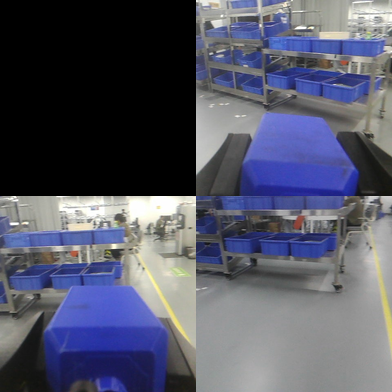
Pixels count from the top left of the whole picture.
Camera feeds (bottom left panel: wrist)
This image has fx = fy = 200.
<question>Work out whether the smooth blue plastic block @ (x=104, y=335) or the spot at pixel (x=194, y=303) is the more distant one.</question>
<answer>spot at pixel (x=194, y=303)</answer>
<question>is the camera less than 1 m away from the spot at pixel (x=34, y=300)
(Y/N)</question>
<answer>N</answer>
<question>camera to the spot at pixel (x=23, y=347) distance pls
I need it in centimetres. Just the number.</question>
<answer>7.8</answer>
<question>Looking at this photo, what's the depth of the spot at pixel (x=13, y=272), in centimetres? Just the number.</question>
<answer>249.5</answer>
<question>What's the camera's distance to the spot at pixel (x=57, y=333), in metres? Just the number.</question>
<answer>0.069</answer>
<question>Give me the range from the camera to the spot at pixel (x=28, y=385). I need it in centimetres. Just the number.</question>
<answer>8.2</answer>
